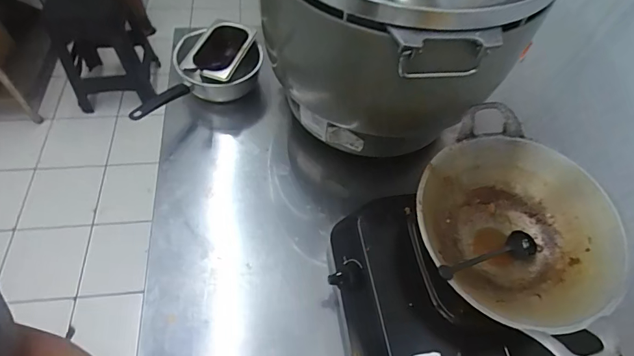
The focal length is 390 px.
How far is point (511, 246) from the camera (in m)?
0.519
